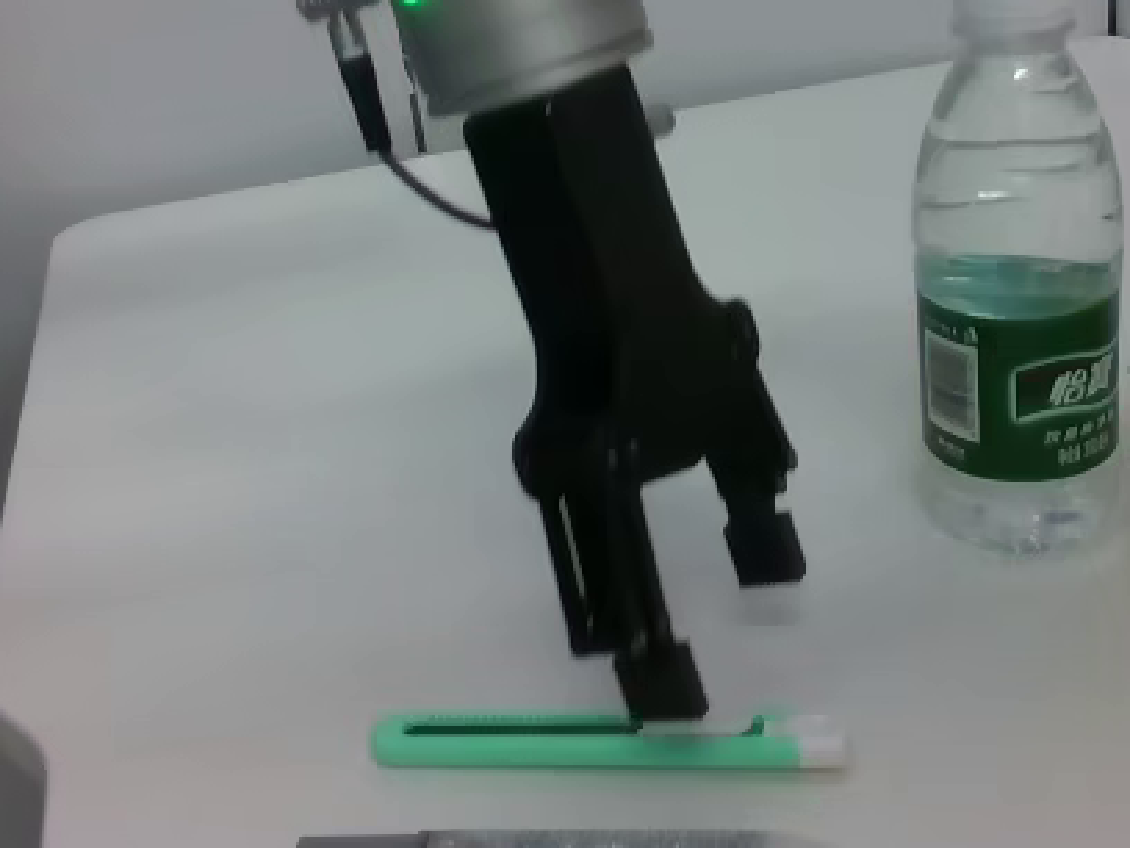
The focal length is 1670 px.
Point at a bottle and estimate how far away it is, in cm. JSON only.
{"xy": [1015, 187], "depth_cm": 46.7}
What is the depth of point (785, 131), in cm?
88.4
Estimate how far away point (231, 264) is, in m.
0.784
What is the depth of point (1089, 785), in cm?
41.6
